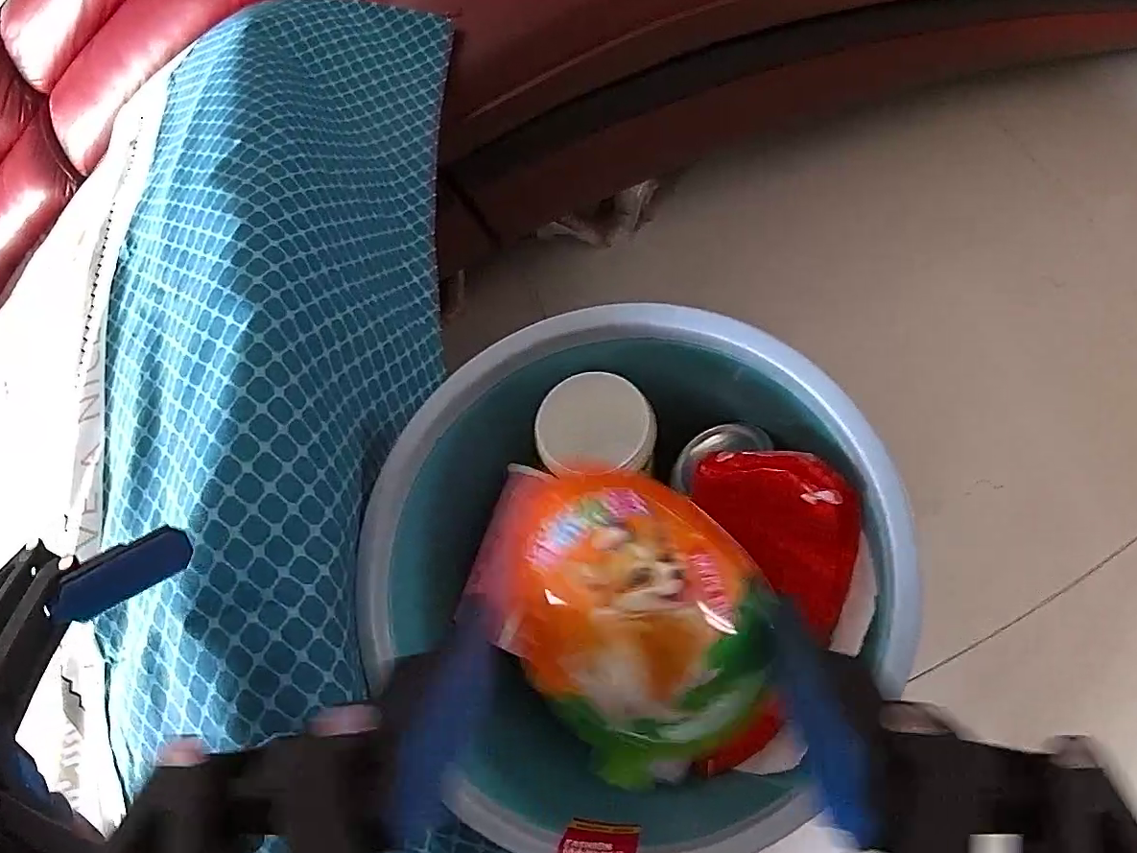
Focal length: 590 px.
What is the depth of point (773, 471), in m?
0.22
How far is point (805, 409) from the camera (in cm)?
22.1
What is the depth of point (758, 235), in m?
0.71
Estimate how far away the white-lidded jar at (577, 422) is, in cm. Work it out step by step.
Actual size ≈ 5.5 cm
Opposite edges: (534, 424), (655, 420)
Size in the image = √((655 - 534)² + (424 - 420)²) = 121 px
Depth = focal length × actual size / size in the image = 590 × 5.5 / 121 = 26.8 cm
